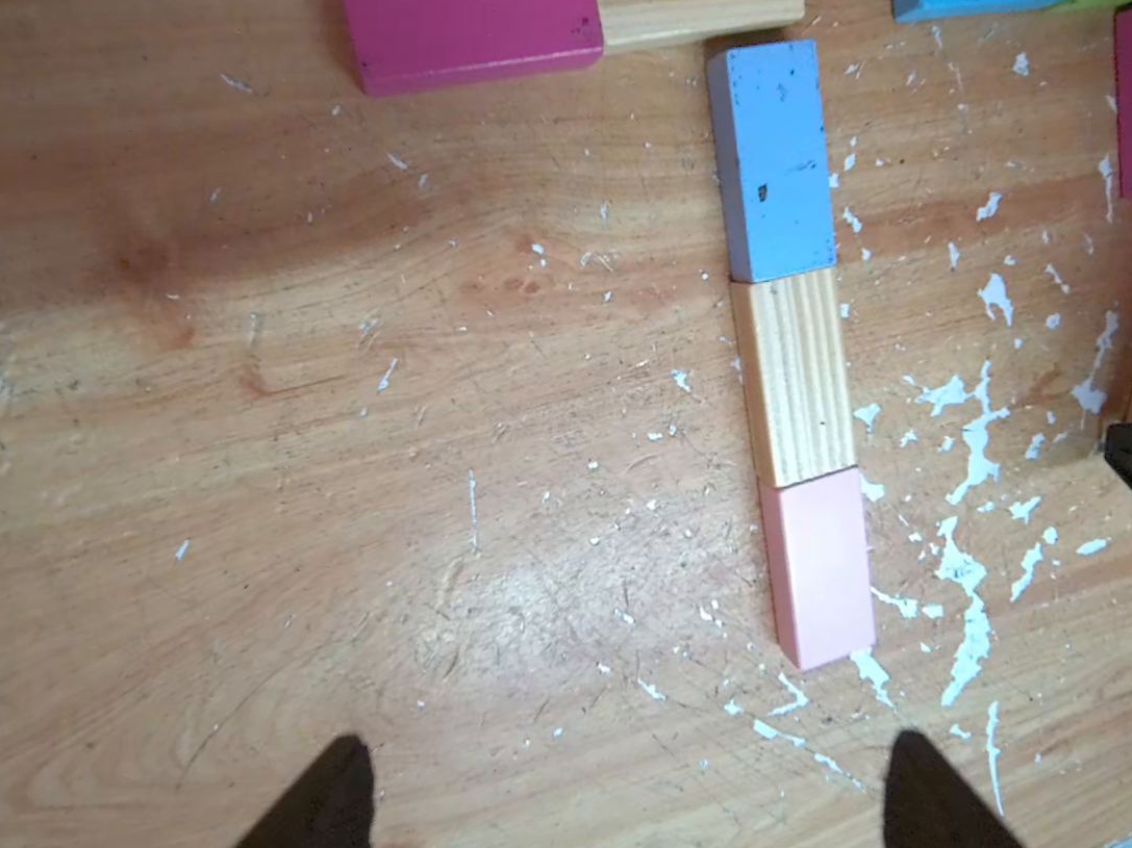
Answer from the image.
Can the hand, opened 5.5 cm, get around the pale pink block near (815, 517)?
yes
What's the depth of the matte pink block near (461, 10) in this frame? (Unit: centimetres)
16.8 cm
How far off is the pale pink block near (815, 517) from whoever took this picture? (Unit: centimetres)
22.0 cm
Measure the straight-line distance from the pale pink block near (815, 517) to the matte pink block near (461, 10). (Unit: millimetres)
167 mm
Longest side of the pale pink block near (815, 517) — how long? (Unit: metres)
0.059 m
